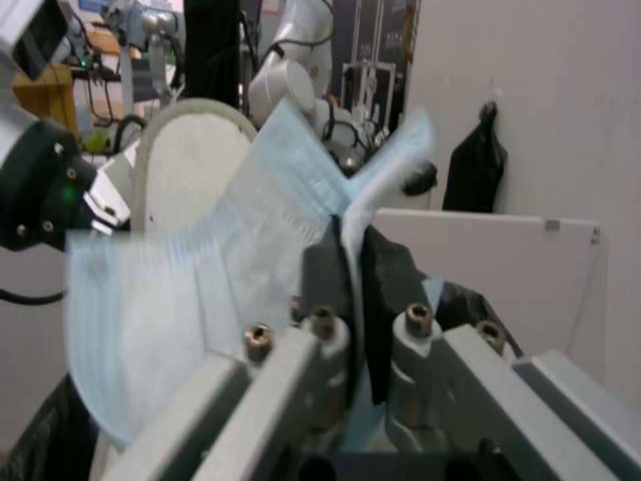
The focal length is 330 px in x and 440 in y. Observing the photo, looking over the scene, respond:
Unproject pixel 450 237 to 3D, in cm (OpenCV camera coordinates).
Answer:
(30.0, -0.4, 74.7)

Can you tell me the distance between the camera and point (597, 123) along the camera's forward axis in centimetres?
89.5

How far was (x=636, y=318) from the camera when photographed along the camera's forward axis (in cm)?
79.3

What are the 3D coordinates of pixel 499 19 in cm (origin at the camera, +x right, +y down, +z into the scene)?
(70.5, -64.6, 126.6)

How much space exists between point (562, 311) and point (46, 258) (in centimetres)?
120.7

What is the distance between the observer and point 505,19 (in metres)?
1.232

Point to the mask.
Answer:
(200, 280)

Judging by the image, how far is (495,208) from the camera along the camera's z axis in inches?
49.18

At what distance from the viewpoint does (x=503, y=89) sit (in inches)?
48.38

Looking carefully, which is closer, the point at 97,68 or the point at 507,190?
the point at 507,190

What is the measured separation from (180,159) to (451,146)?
1.426m

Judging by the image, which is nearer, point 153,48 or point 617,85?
point 617,85

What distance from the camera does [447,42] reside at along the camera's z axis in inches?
63.18

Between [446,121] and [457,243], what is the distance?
98.5cm

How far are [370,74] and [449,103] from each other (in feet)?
3.834

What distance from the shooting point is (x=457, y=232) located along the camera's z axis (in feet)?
2.457

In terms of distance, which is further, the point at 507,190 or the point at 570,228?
the point at 507,190

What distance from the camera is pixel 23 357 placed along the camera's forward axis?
1.980 ft
